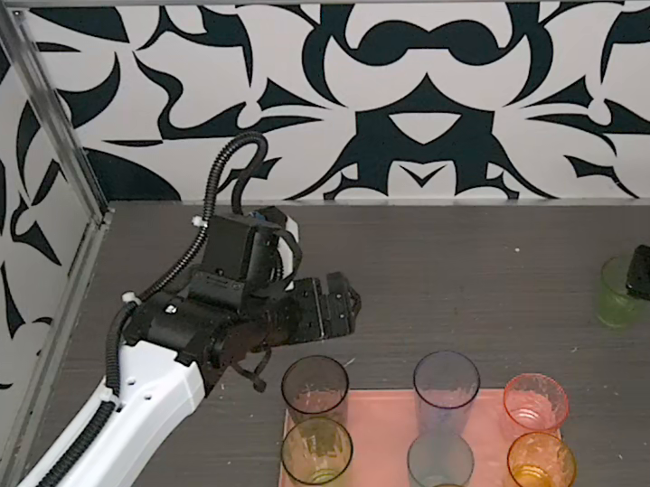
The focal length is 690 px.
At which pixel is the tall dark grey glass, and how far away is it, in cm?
(310, 383), 86.1 cm
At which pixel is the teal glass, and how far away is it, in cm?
(432, 461), 87.2 cm
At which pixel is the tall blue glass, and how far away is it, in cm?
(444, 382), 86.0 cm
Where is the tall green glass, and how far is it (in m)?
(314, 444), 0.850 m
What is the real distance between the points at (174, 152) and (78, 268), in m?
0.272
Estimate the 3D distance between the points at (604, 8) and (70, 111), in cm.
86.5
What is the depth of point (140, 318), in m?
0.549
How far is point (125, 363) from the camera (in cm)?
51.7
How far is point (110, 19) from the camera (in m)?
1.005
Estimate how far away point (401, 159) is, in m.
1.212
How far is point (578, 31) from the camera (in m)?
1.037
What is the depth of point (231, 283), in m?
0.595
